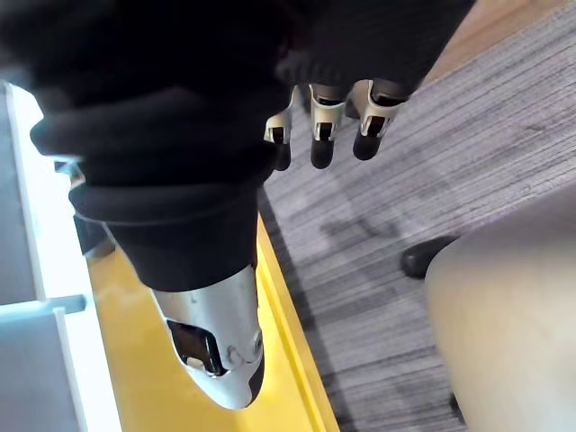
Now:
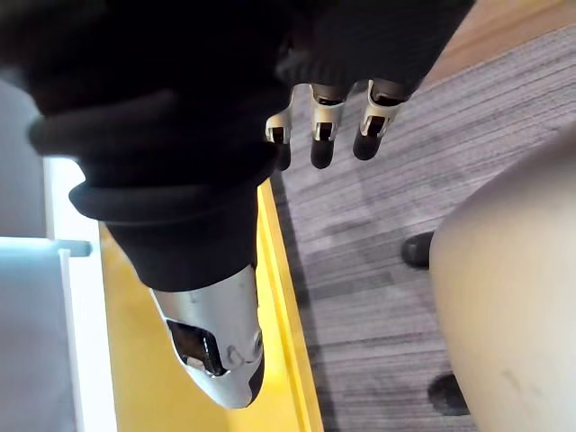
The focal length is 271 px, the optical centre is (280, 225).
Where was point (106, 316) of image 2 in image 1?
[110, 374]
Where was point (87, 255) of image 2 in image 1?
[82, 309]
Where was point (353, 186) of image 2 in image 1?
[342, 206]
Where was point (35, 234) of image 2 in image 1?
[25, 299]
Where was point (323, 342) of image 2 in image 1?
[337, 369]
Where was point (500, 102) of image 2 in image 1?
[473, 108]
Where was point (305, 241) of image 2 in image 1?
[304, 266]
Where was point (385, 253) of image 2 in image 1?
[386, 268]
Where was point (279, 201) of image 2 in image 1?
[271, 229]
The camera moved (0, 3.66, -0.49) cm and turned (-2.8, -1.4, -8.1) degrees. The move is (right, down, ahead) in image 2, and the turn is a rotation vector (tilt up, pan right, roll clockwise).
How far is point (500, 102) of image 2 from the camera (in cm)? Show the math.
Match in image 1: (473, 108)
Lens distortion: small
With the camera's turn undone = (473, 108) rotated by (2.8, 1.4, 8.1) degrees = (503, 120)
Disparity in y = 120 − 102 = 18 px
Pixels from centre = 120 − 225 = -105 px
Depth = (focal length × move down − pixels from centre × move ahead) / disparity = (271 × 3.66 − (-105) × (-0.49)) / 18 = (991.86 − 51.45) / 18 = 940.41 / 18 = 52.2 cm
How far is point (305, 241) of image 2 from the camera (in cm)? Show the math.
Match in image 1: (304, 266)
Lens distortion: small
With the camera's turn undone = (304, 266) rotated by (2.8, 1.4, 8.1) degrees = (305, 256)
Disparity in y = 256 − 241 = 15 px
Pixels from centre = 256 − 225 = 31 px
Depth = (focal length × move down − pixels from centre × move ahead) / disparity = (271 × 3.66 − 31 × (-0.49)) / 15 = (991.86 − (-15.19)) / 15 = 1007.05 / 15 = 67.1 cm
